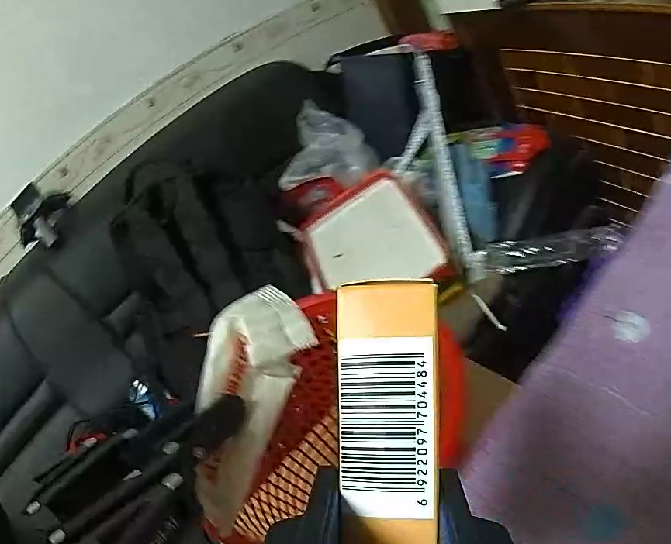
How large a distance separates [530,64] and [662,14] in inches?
15.15

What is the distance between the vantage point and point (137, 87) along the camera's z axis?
1185 mm

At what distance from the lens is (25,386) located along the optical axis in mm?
922

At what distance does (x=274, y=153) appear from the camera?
1.166m

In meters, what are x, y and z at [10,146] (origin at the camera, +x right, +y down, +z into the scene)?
(-0.873, -0.380, 1.036)

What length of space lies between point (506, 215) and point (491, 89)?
0.456m

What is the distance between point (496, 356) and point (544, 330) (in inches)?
6.43

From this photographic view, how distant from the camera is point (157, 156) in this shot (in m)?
0.847

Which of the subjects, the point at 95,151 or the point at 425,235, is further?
the point at 95,151

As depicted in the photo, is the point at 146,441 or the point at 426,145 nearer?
the point at 146,441

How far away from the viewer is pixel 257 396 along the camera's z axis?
0.230 metres

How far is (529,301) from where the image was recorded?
80.6 centimetres

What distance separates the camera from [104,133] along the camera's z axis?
1163 mm

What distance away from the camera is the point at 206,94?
4.214 ft

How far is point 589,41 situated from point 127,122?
1.131 m

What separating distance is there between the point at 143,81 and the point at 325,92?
51.4cm

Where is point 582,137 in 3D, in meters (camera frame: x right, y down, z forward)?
(0.544, -0.328, 0.951)

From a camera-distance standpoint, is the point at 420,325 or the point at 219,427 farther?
the point at 219,427

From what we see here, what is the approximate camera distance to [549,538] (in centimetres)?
19.5

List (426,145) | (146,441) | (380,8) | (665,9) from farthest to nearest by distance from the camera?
(380,8)
(426,145)
(665,9)
(146,441)

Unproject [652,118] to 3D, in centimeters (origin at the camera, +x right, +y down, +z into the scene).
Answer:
(59.5, -33.1, 74.3)

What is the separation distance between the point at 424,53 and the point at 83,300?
94.3cm

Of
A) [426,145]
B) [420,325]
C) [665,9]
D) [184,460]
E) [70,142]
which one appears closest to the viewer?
[420,325]
